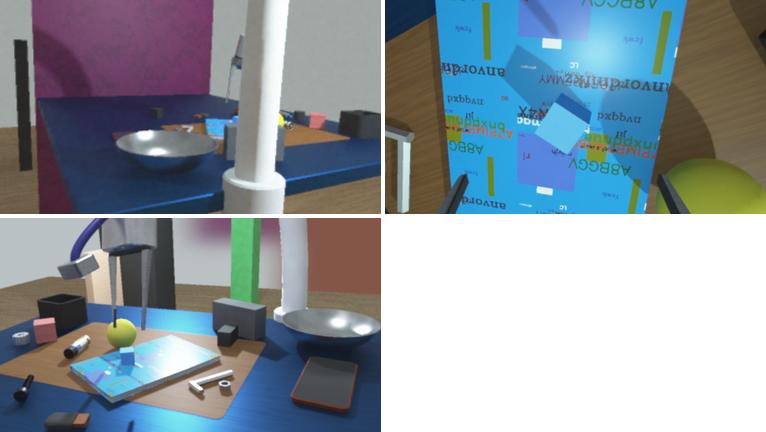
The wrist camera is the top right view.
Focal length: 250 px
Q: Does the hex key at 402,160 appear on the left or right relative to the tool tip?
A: I'm going with left.
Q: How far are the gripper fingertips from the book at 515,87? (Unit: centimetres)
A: 7.4 centimetres in a straight line.
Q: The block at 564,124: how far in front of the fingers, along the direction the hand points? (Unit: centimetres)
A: Looks like 3.5 centimetres.
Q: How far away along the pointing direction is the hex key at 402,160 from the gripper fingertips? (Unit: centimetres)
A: About 7.1 centimetres along the axis.
